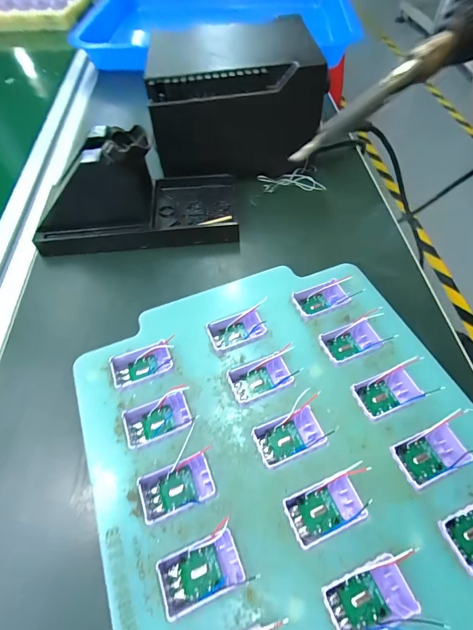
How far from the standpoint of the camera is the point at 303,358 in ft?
0.59

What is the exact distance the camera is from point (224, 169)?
12.00 inches

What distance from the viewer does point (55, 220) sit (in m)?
0.26

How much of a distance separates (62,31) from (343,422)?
79.7 centimetres

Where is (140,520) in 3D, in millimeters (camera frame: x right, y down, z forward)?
(-40, 86, 140)

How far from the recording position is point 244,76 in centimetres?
25.2

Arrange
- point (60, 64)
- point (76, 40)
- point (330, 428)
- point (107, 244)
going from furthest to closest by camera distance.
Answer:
point (60, 64)
point (76, 40)
point (107, 244)
point (330, 428)

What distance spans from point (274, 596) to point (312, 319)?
128 mm

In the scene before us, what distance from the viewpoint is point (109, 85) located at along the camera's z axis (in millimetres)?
489

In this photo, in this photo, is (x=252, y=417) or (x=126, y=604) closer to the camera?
(x=126, y=604)

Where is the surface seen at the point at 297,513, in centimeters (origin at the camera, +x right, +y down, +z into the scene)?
(2.7, 8.7, 14.8)

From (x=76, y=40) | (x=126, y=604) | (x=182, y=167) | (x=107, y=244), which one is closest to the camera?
(x=126, y=604)

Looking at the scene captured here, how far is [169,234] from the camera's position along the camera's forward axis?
0.862ft

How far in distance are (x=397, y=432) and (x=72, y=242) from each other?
25.2cm

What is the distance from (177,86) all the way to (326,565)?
1.014 ft

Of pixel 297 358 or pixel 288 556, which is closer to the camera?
pixel 288 556

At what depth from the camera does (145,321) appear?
197 mm

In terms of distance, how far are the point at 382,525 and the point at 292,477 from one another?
0.131 feet

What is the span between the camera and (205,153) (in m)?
0.29

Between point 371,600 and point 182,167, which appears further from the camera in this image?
point 182,167

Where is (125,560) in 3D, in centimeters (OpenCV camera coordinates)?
(-4.4, 9.7, 13.2)

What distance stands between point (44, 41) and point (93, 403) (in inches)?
29.77

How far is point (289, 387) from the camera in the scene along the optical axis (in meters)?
0.17
